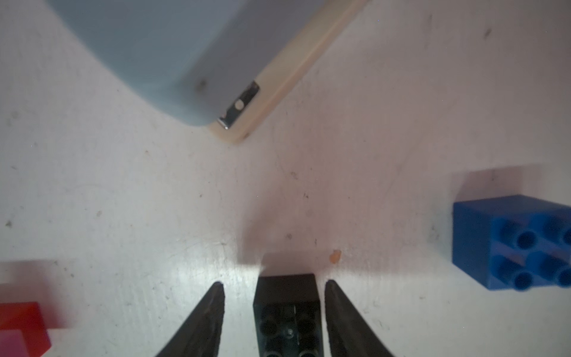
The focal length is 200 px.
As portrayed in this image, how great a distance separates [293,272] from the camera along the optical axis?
0.115 meters

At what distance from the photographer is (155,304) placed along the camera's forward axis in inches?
4.81

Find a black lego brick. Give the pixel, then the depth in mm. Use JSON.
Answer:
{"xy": [287, 306], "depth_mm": 95}

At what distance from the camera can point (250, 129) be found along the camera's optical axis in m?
0.098

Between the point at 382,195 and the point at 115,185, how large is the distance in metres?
0.143

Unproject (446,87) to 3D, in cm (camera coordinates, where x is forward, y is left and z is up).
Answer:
(9.3, -8.0, 4.0)

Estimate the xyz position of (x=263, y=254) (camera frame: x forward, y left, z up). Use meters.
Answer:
(0.114, 0.008, -0.041)

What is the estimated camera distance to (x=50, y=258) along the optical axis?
0.120m

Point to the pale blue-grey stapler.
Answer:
[160,52]

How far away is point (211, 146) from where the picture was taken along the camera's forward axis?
0.342 ft

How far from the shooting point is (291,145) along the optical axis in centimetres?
10.2

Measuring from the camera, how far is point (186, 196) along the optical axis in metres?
0.109

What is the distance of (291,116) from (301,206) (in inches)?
1.75

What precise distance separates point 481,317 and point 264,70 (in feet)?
0.558

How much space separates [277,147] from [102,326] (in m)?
0.153

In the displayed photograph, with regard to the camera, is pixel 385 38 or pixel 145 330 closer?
pixel 385 38

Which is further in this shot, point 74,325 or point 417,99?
point 74,325

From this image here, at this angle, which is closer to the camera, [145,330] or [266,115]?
[266,115]

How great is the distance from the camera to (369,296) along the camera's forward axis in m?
0.114

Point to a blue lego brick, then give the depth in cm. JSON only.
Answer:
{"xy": [509, 244], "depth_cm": 8.5}
